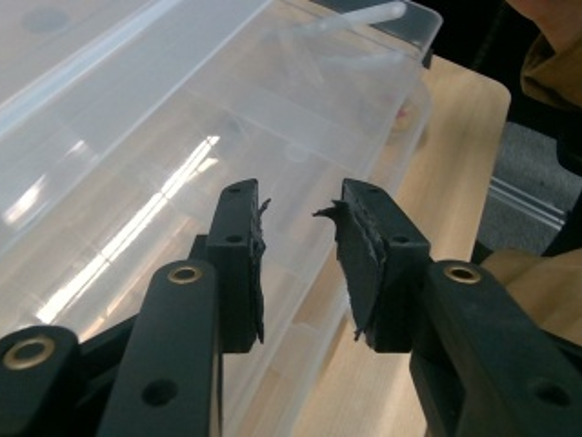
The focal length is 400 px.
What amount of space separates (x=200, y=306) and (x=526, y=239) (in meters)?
1.357

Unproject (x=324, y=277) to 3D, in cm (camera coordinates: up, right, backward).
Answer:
(-4.7, 2.6, -31.7)

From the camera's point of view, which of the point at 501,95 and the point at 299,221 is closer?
the point at 299,221

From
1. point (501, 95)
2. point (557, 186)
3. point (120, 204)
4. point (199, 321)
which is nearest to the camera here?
point (199, 321)

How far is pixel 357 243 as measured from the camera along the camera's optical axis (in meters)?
0.098

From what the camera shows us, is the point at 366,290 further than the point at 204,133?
No

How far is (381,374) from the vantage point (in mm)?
285

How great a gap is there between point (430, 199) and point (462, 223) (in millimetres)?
36

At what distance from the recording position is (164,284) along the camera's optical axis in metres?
0.072

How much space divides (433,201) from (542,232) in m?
1.072

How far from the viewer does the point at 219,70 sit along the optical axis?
0.426 m

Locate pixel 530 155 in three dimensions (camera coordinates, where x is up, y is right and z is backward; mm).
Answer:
(218, 828, -1405)

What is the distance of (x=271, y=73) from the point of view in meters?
0.438

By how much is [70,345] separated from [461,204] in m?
0.382

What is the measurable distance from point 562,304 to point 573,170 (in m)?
0.188

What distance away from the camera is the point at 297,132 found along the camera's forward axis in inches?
15.66

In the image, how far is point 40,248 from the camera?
0.940 feet

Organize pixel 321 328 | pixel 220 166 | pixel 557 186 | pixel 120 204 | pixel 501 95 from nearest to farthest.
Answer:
1. pixel 321 328
2. pixel 120 204
3. pixel 220 166
4. pixel 501 95
5. pixel 557 186

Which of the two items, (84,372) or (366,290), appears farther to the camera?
(366,290)

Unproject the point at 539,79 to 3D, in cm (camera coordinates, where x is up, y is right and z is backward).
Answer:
(12.6, 22.5, -36.8)

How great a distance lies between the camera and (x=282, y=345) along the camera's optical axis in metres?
0.282

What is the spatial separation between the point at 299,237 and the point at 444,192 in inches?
6.25

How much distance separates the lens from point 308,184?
14.37 inches
